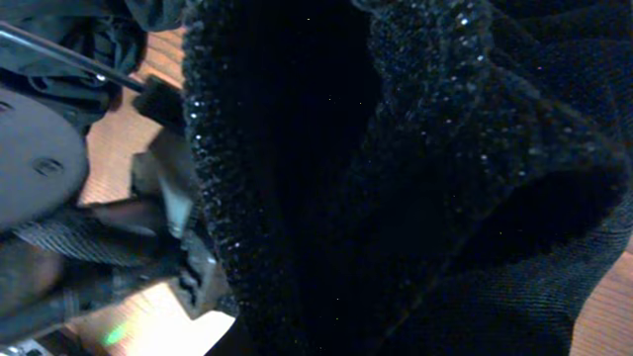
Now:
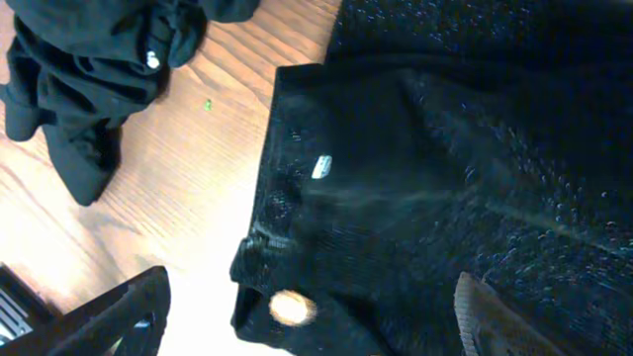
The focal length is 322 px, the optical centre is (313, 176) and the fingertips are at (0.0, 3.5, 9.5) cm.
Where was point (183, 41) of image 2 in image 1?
[125, 52]
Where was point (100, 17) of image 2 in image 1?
[43, 38]
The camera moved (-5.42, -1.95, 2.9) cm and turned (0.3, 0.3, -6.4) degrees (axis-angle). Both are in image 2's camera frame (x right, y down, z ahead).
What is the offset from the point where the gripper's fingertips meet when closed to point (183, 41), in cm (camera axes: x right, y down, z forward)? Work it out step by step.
In image 1: (125, 52)
Lens distortion: small
Without the rotation = (125, 52) rotated by (-0.3, -0.3, 6.4) degrees = (138, 33)
Disparity in x = 138 - 183 = -45 px
Pixels from centre = 138 - 313 = -175 px
Depth = (focal length × move right - pixels from centre × move ahead) / disparity = (322 × (-5.42) - (-175) × 2.9) / (-45) = (-1745.24 - (-507.5)) / (-45) = -1237.74 / (-45) = 27.5 cm
Right of the camera ≈ -11.3 cm
Down from the camera ≈ -11.7 cm
From the fingertips = (right, down, depth) - fingertips = (-11.3, -11.7, 27.5) - (0.0, 3.5, 9.5) = (-11.3, -15.2, 18.0) cm
Would closing now pinch that exact spot? no
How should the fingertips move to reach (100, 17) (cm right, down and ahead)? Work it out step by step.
In image 1: (43, 38)
Lens distortion: small
Without the rotation = (43, 38) rotated by (-0.3, -0.3, 6.4) degrees = (58, 10)
Disparity in x = 58 - 100 = -42 px
Pixels from centre = 58 - 313 = -255 px
Depth = (focal length × move right - pixels from centre × move ahead) / disparity = (322 × (-5.42) - (-255) × 2.9) / (-42) = (-1745.24 - (-739.5)) / (-42) = -1005.74 / (-42) = 23.9 cm
Right of the camera ≈ -16.0 cm
Down from the camera ≈ -11.9 cm
From the fingertips = (right, down, depth) - fingertips = (-16.0, -11.9, 23.9) - (0.0, 3.5, 9.5) = (-16.0, -15.4, 14.4) cm
Would closing now pinch that exact spot? no
